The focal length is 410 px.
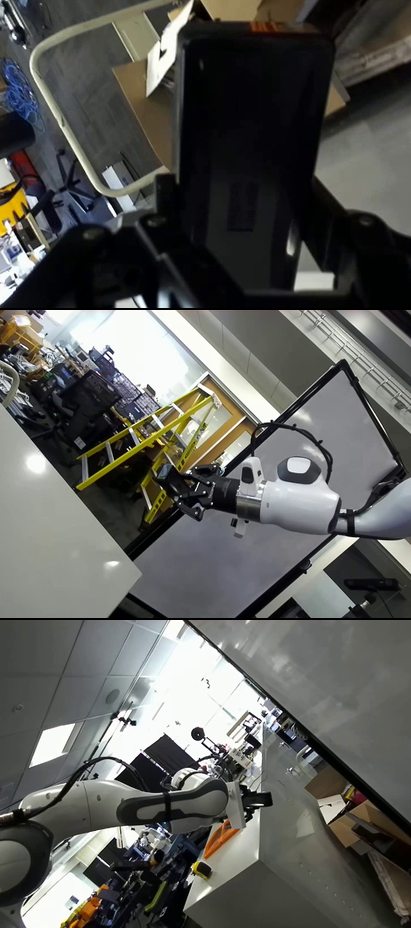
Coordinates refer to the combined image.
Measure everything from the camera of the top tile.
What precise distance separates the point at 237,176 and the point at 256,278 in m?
0.044

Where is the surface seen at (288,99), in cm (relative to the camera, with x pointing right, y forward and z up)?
(2.7, 13.9, 1.8)

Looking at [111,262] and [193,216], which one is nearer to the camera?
[111,262]

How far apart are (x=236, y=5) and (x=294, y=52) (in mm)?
933

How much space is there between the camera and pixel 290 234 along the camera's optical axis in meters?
0.158

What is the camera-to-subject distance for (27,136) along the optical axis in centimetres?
444.4

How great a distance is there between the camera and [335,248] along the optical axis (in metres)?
0.135

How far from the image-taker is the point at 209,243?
6.25 inches

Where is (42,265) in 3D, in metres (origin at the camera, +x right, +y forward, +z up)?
(-0.041, 0.099, -0.028)

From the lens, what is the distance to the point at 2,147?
13.875 ft

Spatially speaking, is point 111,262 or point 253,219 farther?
point 253,219

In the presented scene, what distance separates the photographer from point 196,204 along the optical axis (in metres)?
0.152

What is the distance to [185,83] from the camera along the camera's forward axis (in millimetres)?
134

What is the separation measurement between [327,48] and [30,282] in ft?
0.357

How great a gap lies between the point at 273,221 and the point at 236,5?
93.4cm

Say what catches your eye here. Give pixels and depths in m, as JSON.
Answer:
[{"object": "duster", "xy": [253, 112], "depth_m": 0.140}]

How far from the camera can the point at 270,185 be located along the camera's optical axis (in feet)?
0.494
